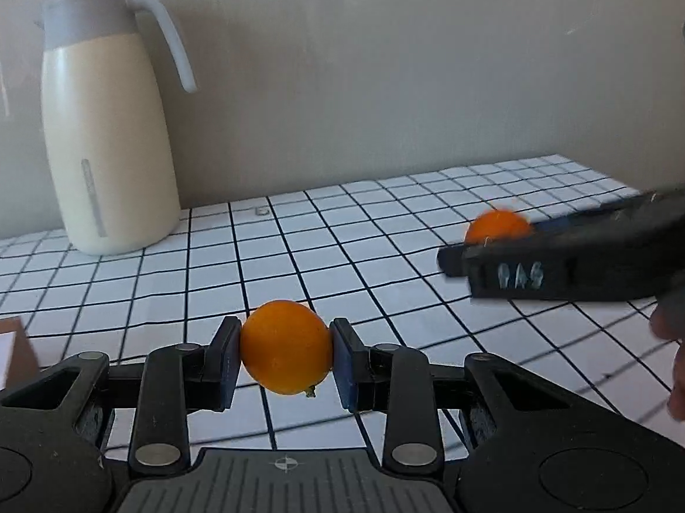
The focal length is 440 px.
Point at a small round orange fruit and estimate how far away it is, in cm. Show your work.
Pixel: (285, 340)
Edge pixels: (283, 394), (289, 301)
Apparent size = √((289 − 283)² + (394 − 301)²) = 93 px
Real size ≈ 3.1 cm
Distance = focal length × real size ÷ apparent size = 440 × 3.1 ÷ 93 = 14.7 cm
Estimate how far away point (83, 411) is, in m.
0.072
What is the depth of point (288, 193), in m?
0.546
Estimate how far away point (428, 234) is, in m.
0.413
